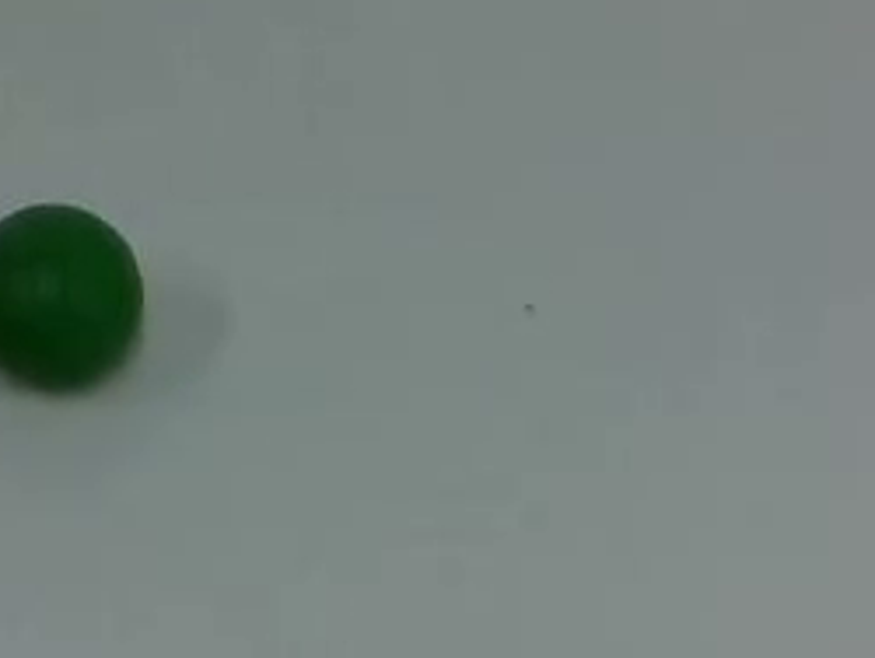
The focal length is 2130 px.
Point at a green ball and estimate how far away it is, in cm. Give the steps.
Position in the image: (54, 281)
Edge pixels: (52, 208), (52, 390)
Size in the image = 390 − 208 = 182 px
Physical size ≈ 4.4 cm
Depth = focal length × physical size / size in the image = 2130 × 4.4 / 182 = 51.5 cm
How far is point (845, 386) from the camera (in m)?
0.531
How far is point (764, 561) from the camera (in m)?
0.495
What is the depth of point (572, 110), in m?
0.603
